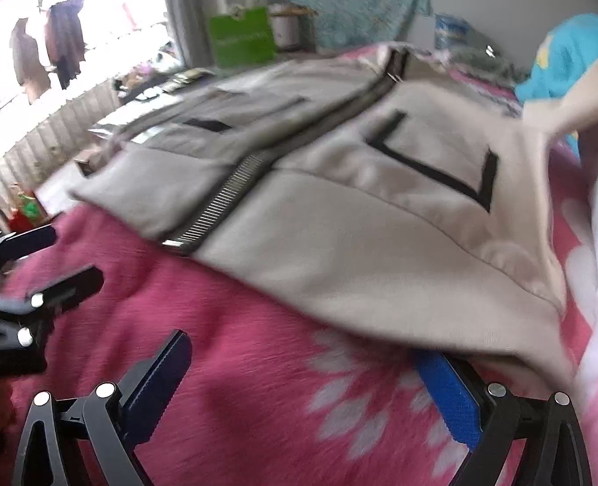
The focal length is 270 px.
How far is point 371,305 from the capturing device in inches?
3.87

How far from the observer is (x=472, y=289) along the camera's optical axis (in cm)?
9.8

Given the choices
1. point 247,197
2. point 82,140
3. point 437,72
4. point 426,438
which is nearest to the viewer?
point 426,438

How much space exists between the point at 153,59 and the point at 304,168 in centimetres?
220.5

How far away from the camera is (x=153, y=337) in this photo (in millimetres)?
107

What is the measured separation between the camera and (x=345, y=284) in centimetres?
10.6

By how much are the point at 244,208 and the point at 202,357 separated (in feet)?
0.254

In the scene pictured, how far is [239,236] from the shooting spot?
0.421ft

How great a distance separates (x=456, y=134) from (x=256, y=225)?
7.33 inches

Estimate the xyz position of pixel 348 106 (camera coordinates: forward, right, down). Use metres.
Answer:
(0.242, 0.048, -0.135)

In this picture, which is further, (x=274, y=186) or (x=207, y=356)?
(x=274, y=186)

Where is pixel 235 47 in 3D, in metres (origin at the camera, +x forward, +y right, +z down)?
(0.671, -0.196, -0.611)

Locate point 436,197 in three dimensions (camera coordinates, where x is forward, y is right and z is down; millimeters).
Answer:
(136, 76, -26)

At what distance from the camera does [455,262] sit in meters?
0.110

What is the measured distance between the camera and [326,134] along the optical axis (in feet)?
0.644

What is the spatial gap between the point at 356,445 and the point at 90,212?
9.30 inches

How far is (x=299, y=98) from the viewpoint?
26.2cm

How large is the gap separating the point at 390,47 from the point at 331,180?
32.7 cm

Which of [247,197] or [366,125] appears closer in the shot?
[247,197]

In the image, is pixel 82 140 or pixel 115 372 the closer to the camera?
pixel 115 372

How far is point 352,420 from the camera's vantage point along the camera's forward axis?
0.081 meters

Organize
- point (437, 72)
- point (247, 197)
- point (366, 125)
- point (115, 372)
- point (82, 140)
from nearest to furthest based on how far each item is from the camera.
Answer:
point (115, 372) < point (247, 197) < point (366, 125) < point (437, 72) < point (82, 140)
